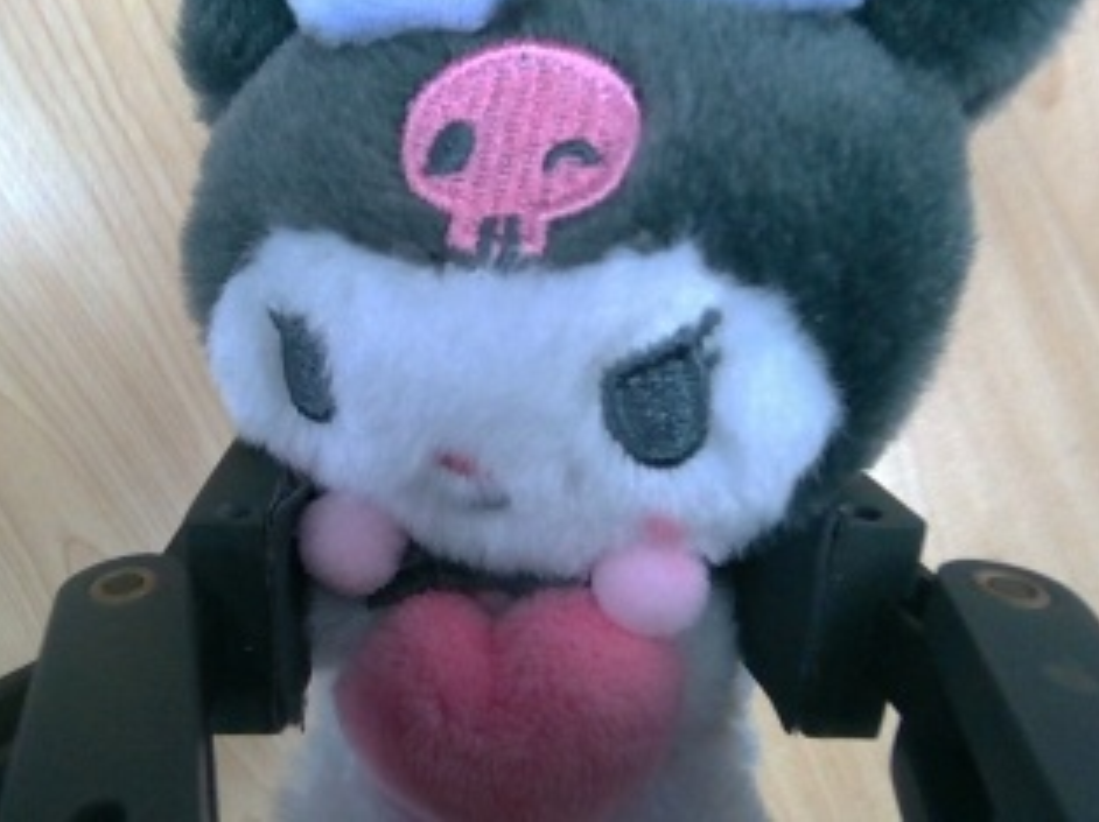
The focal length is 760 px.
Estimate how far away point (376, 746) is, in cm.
7.1
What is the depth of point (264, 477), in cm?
7.9
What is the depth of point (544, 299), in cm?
6.3
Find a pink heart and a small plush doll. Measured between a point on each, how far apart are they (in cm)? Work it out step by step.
Pink heart: pixel (512, 708), depth ≈ 7.0 cm
Small plush doll: pixel (579, 236), depth ≈ 6.2 cm
Difference across the image ≈ 4.2 cm
Depth difference = 7.0 − 6.2 = 0.8 cm
Straight-line distance = √(difference across the image² + depth difference²) = √(4.2² + 0.8²) = 4.3 cm
